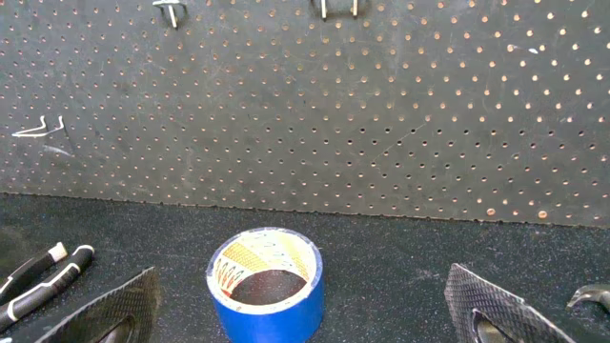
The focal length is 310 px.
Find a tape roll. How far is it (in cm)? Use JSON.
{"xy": [263, 274], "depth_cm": 30.1}
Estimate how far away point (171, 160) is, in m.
0.386
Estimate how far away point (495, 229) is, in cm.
33.5
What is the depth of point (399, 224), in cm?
35.3
